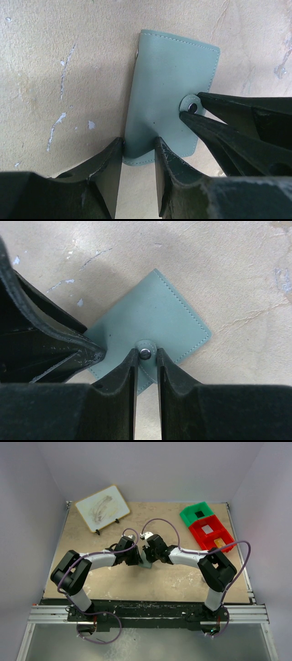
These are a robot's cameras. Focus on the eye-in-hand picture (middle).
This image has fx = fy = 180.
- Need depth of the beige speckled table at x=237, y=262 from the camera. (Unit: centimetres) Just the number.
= 15.1
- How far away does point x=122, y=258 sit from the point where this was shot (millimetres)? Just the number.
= 158
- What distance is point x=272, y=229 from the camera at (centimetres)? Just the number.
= 14.5
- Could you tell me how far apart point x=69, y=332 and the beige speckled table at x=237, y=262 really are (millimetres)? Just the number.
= 144
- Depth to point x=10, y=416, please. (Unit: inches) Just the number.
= 1.2
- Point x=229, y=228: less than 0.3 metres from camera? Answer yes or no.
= Yes
